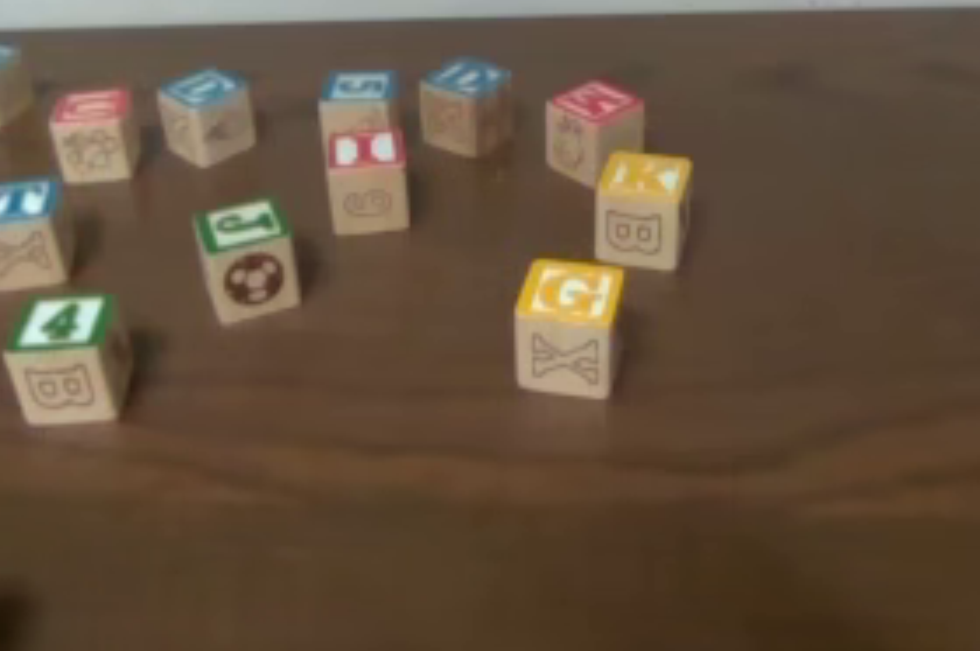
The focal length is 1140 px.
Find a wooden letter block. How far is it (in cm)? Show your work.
Location: (568, 299)
Edges: (562, 395), (573, 262)
Apparent size = sqrt((573 - 562)^2 + (395 - 262)^2) = 133 px
Actual size: about 4.1 cm
Distance = focal length * actual size / apparent size = 1140 * 4.1 / 133 = 35.1 cm
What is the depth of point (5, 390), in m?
0.376
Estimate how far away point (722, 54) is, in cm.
56.1
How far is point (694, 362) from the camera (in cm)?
36.6
